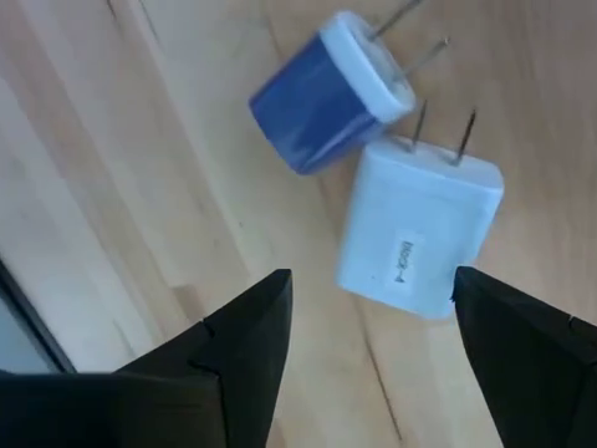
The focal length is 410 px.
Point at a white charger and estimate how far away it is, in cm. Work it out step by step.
Pixel: (427, 194)
Endpoints: (354, 181), (488, 227)
Apparent size = √((488 − 354)² + (227 − 181)²) = 142 px
Actual size ≈ 3.8 cm
Distance from the camera = focal length × actual size / apparent size = 410 × 3.8 / 142 = 11.0 cm
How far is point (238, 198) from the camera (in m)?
0.16
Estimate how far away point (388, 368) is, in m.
0.17
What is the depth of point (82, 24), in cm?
14.3
